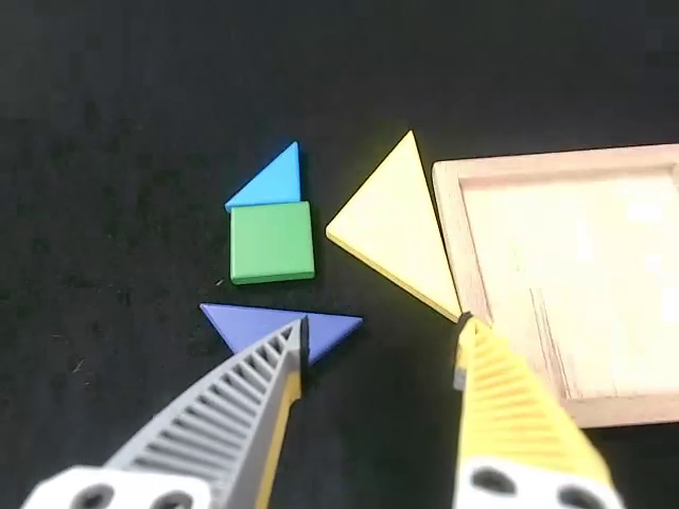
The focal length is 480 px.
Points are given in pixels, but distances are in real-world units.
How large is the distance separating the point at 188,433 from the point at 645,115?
26.3 cm

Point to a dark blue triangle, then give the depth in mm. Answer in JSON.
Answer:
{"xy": [249, 321], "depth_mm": 195}

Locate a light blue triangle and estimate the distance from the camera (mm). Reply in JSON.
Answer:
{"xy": [274, 183], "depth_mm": 224}

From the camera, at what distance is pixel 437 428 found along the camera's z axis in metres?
0.187

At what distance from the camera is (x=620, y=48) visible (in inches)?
10.34

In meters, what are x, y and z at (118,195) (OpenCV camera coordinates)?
(-0.103, -0.026, 0.237)

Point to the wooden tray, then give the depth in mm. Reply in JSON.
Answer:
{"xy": [552, 164], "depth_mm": 225}

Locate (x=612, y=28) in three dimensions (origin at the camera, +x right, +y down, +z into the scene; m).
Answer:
(0.158, -0.123, 0.269)

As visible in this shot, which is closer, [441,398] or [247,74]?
[441,398]

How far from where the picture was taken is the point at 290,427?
189 millimetres

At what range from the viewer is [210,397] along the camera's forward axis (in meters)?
0.095

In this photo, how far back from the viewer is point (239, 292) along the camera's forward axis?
21.4 centimetres

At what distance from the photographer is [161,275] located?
0.219 meters

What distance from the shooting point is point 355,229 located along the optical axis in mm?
212

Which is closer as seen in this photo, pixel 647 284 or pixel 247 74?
pixel 647 284

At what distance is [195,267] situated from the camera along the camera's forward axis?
0.722 ft

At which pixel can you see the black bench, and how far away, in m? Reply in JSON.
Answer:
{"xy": [126, 106], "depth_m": 0.259}

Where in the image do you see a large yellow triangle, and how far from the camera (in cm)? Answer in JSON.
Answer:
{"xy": [398, 228], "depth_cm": 21.2}

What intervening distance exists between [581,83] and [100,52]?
0.264 m

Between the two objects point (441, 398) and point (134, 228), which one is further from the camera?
point (134, 228)

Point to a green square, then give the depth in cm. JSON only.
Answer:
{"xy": [274, 242], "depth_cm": 20.9}

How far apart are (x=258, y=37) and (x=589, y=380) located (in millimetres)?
239

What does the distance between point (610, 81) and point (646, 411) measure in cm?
16.9
